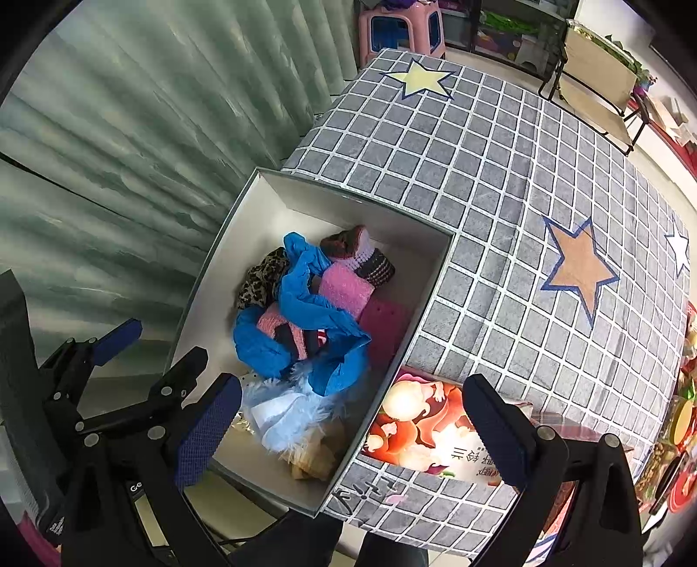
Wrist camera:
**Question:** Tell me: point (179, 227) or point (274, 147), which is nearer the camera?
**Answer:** Point (179, 227).

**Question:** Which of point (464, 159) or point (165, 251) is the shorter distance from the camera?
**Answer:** Point (464, 159).

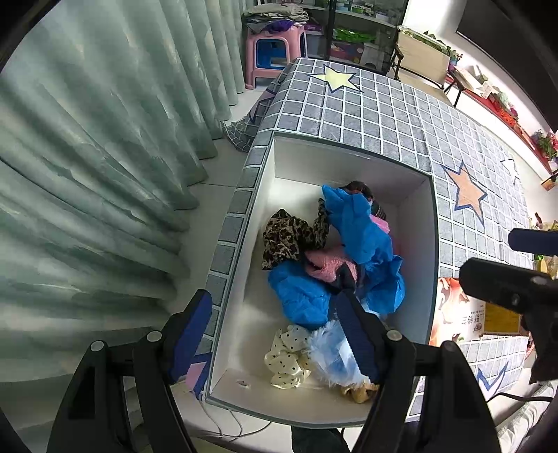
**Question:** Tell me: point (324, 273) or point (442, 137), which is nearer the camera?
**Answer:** Point (324, 273).

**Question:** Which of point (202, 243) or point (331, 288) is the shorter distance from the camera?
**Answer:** Point (331, 288).

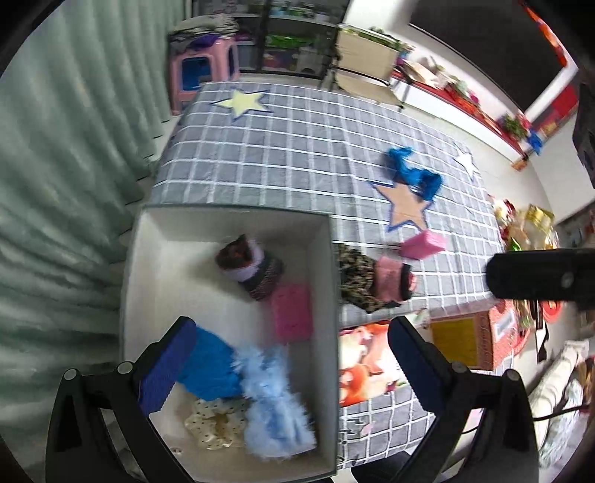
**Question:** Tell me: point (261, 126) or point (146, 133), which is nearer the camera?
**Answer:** Point (261, 126).

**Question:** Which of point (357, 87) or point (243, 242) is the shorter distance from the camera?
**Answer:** Point (243, 242).

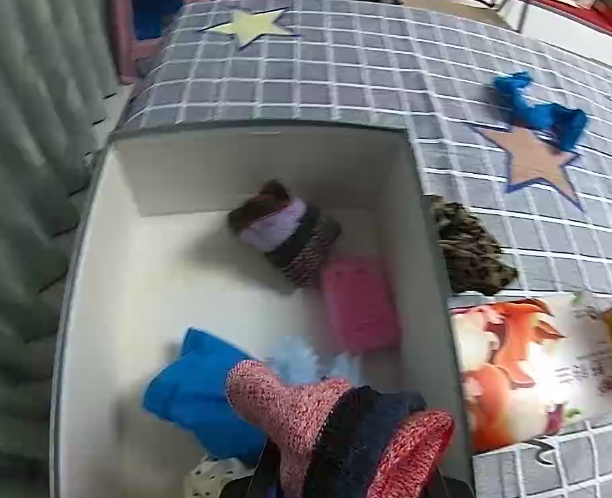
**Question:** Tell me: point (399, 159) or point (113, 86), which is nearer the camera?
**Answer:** Point (399, 159).

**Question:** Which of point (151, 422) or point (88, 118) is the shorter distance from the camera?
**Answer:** Point (151, 422).

